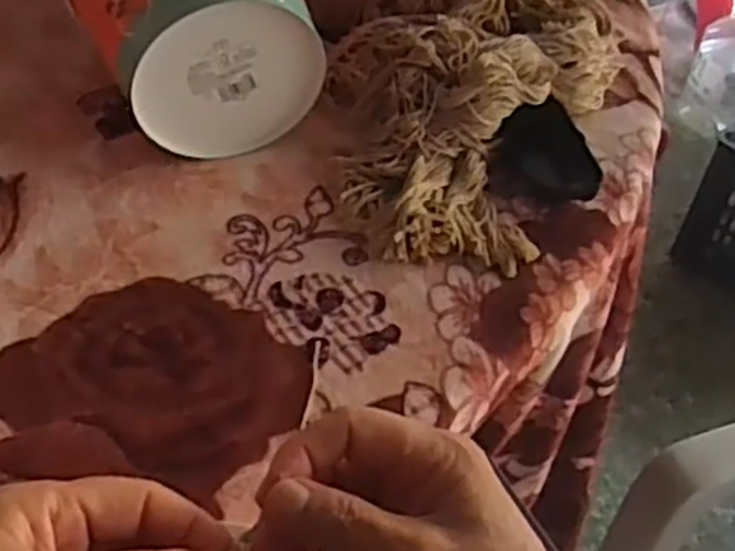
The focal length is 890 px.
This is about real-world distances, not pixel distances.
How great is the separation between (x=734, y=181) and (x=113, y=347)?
1.292 meters

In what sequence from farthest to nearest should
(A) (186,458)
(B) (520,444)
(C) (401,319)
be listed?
1. (B) (520,444)
2. (C) (401,319)
3. (A) (186,458)

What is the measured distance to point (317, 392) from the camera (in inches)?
19.68

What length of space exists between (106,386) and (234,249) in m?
0.126

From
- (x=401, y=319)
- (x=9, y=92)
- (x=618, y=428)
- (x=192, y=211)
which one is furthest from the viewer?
(x=618, y=428)

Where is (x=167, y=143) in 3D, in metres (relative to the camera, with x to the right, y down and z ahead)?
(-0.134, -0.089, 0.608)

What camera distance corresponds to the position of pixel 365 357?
0.522 m

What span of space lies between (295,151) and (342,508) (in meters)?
0.386

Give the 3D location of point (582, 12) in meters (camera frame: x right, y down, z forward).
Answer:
(0.174, -0.213, 0.712)

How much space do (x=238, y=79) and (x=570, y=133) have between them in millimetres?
241

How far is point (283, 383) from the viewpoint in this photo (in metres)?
0.504

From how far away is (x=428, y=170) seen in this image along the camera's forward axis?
61.7 centimetres

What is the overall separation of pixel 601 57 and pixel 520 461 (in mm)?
347

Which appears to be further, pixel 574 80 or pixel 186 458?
pixel 574 80

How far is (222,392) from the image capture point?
1.635ft

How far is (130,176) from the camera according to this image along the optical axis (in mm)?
614

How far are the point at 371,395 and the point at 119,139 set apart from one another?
0.279 metres

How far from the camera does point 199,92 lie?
59.7cm

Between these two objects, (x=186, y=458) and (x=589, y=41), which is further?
(x=589, y=41)

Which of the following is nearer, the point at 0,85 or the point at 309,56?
the point at 309,56

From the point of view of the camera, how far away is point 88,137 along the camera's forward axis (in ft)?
2.100

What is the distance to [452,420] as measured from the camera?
1.670 feet

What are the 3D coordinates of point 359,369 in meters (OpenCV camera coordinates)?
(-0.004, 0.054, 0.515)
